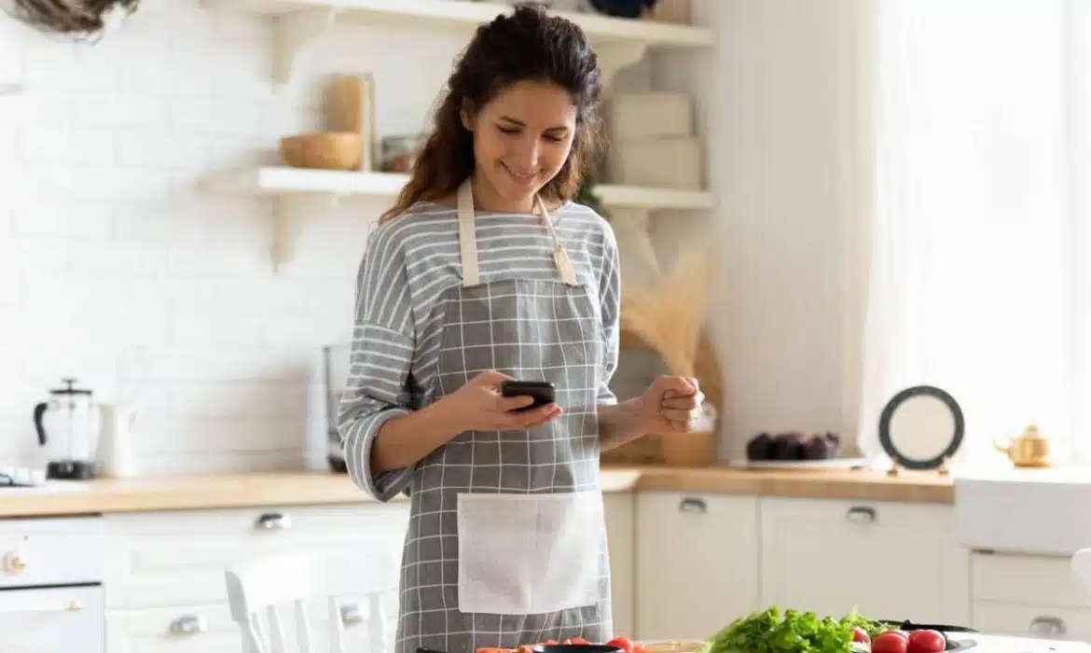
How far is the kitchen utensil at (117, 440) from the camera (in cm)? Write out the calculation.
Edge pixels: (115, 404), (115, 477)
Real span ≈ 17.3 cm
Apparent span = 477 - 404 = 73 px
Focal length ≈ 1630 px
Distance from the camera = focal length × real span / apparent span = 1630 × 17.3 / 73 = 386.3 cm
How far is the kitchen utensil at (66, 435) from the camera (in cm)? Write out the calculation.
Edge pixels: (66, 377), (66, 480)
Real span ≈ 23.4 cm
Apparent span = 480 - 377 = 103 px
Distance from the camera = focal length × real span / apparent span = 1630 × 23.4 / 103 = 370.3 cm
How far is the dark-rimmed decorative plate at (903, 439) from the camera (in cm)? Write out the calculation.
Edge pixels: (877, 427), (965, 427)
Real span ≈ 21.1 cm
Apparent span = 965 - 877 = 88 px
Distance from the camera = focal length × real span / apparent span = 1630 × 21.1 / 88 = 390.8 cm
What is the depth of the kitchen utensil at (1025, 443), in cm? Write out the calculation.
Edge pixels: (994, 445), (1048, 445)
Real span ≈ 12.3 cm
Apparent span = 1048 - 994 = 54 px
Distance from the camera = focal length × real span / apparent span = 1630 × 12.3 / 54 = 371.3 cm
